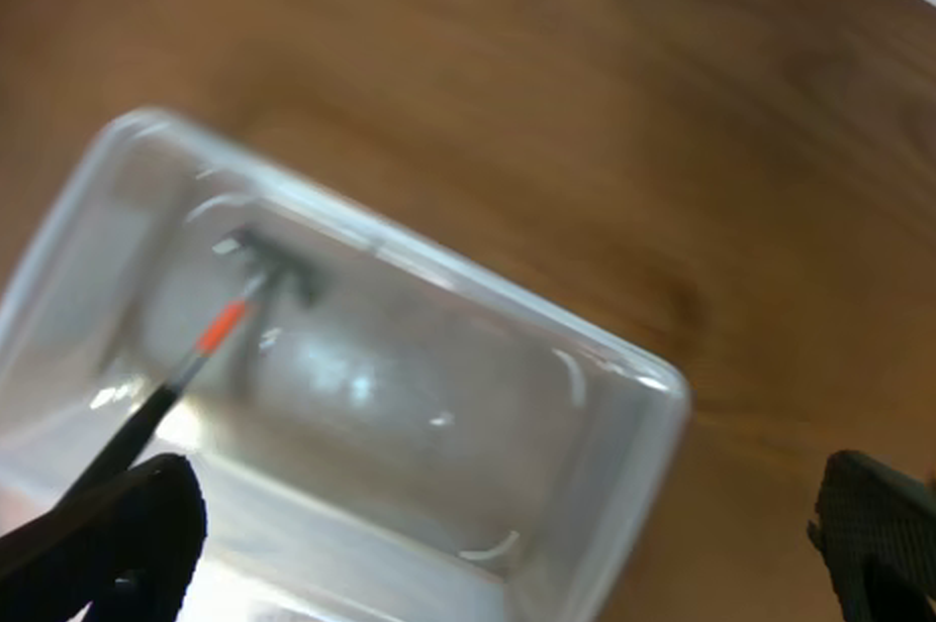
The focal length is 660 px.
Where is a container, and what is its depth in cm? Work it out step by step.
Pixel: (609, 471)
Edge pixels: (8, 285), (612, 587)
Size in pixels = sqrt((612 - 8)^2 + (587 - 285)^2) = 675 px
Real size ≈ 42.5 cm
Depth = focal length * real size / size in pixels = 660 * 42.5 / 675 = 41.6 cm
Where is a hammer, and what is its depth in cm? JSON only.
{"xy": [225, 326], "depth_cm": 40.9}
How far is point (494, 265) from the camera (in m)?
0.430
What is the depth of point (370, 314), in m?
0.420
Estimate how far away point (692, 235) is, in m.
0.446
